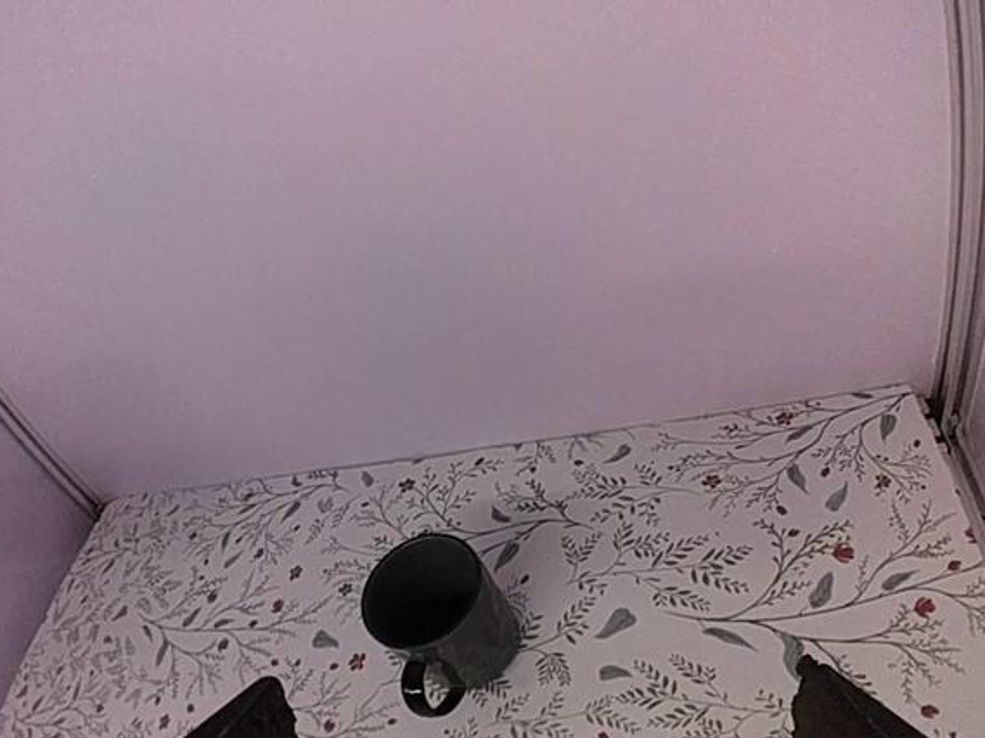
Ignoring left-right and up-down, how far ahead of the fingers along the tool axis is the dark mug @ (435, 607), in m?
About 0.260 m.

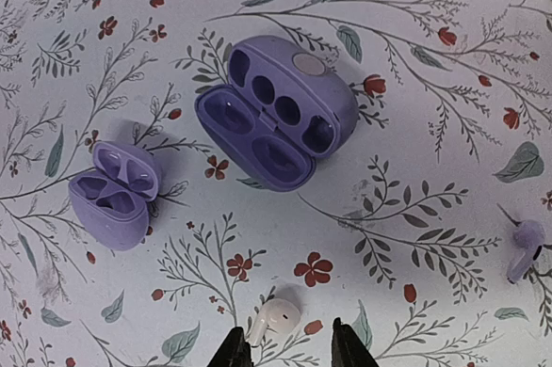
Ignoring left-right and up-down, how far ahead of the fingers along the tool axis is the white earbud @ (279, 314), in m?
About 0.041 m.

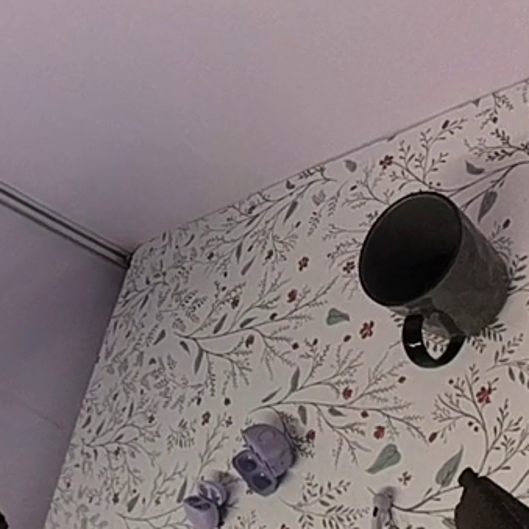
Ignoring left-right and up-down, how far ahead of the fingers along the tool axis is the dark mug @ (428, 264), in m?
About 0.299 m.

